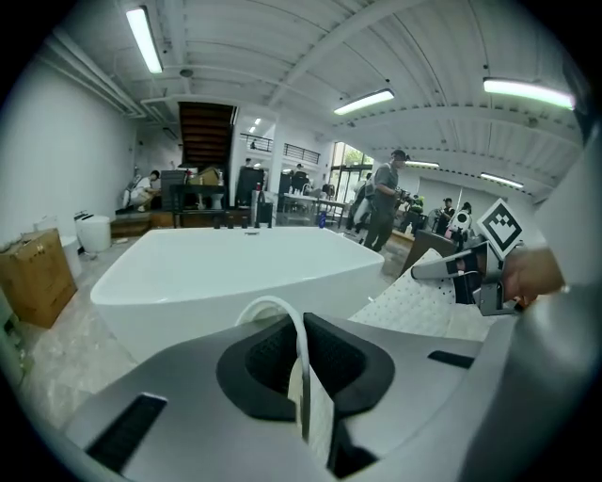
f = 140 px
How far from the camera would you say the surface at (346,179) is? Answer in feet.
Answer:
Approx. 16.9 ft.
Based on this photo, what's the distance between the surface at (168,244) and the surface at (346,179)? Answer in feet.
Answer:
Approx. 19.0 ft.
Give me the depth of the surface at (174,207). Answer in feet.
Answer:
Approx. 6.6 ft.
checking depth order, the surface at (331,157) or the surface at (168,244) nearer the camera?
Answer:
The surface at (168,244).
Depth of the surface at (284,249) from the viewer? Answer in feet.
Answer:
Approx. 2.9 ft.
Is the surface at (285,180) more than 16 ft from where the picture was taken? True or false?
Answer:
False.
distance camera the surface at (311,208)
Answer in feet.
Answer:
Approx. 13.2 ft.
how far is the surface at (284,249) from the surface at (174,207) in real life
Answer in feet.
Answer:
Approx. 8.2 ft.
